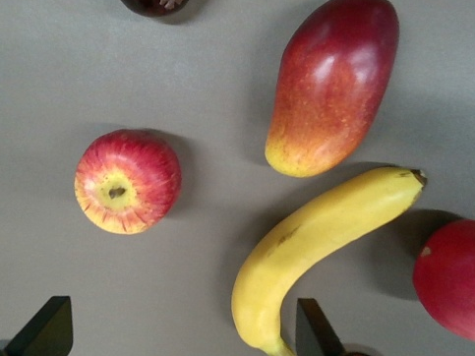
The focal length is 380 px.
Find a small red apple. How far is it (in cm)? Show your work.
Pixel: (465, 278)
Opposite edges: (466, 219), (466, 337)
Apparent size = 337 - 219 = 118 px
Physical size ≈ 7.7 cm
Distance = focal length * physical size / apparent size = 380 * 7.7 / 118 = 24.8 cm
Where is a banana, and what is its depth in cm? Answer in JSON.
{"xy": [369, 200], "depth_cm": 25.6}
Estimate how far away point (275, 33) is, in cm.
27.0
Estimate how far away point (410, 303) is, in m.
0.306
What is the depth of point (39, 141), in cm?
31.7
